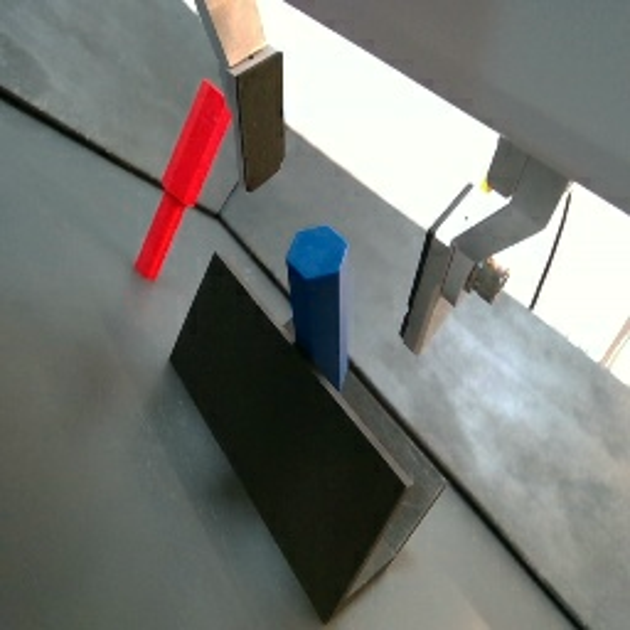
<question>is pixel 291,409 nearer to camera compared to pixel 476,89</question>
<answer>nope</answer>
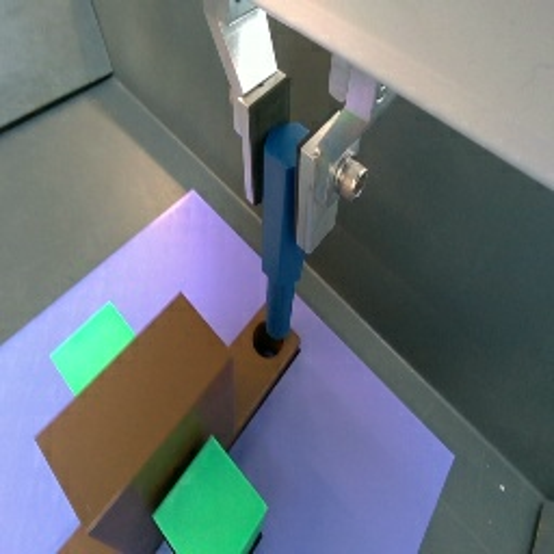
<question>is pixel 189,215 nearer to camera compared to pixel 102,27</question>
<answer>yep</answer>
